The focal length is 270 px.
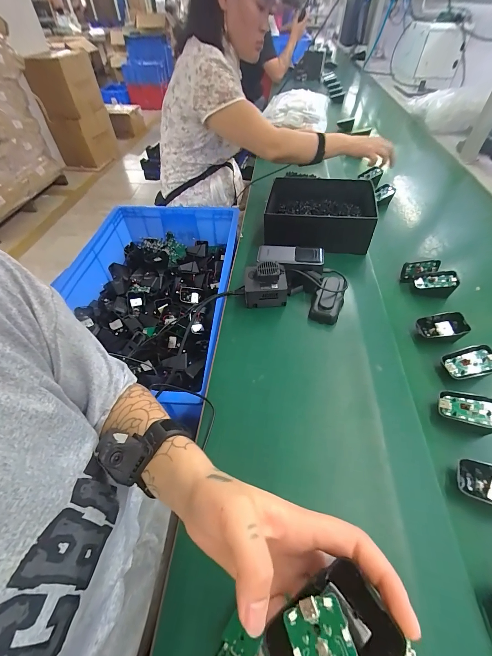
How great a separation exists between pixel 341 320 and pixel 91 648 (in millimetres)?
513

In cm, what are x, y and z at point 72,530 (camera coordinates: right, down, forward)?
(-13.0, 15.2, 20.5)

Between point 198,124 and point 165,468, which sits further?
point 198,124

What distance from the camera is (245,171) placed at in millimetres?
1304

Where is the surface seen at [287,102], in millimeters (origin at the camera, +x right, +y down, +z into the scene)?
(173, -952, 1151)

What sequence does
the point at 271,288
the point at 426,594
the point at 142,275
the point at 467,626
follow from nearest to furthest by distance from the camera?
the point at 467,626
the point at 426,594
the point at 271,288
the point at 142,275

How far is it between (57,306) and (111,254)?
681 mm

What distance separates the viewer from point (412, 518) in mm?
339

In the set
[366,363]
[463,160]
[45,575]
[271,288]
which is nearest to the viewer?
[45,575]

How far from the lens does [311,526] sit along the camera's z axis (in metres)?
0.18

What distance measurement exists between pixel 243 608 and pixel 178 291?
0.65m

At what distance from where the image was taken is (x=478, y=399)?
36.2cm

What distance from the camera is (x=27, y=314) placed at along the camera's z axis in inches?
8.12

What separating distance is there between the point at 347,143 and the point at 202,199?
18.71 inches

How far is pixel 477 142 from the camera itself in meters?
0.90

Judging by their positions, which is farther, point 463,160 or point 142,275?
point 463,160

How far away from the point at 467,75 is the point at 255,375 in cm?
210.4

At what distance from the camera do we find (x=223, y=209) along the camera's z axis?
0.85 meters

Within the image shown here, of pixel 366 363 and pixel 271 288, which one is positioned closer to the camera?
pixel 366 363

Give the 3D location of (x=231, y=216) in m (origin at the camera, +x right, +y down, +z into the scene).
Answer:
(-0.047, -0.349, 0.858)

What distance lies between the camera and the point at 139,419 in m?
0.30

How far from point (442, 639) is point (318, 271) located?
494 millimetres

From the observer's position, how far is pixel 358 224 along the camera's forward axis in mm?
559
